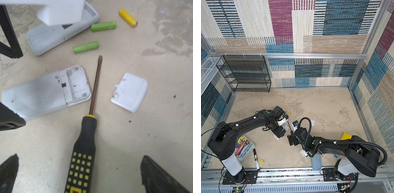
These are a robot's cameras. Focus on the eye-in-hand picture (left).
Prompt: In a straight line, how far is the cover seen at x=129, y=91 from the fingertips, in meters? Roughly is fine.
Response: The fingertips are 0.11 m from the cover seen at x=129, y=91.

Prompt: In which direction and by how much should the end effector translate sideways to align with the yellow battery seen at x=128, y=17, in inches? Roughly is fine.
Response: Maybe 3 in right.

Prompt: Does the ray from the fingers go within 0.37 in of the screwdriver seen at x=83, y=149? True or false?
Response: False.

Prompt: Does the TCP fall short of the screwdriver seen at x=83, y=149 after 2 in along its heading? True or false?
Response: False.

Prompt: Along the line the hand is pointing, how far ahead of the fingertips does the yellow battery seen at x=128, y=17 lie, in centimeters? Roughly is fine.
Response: Looks like 18 cm.

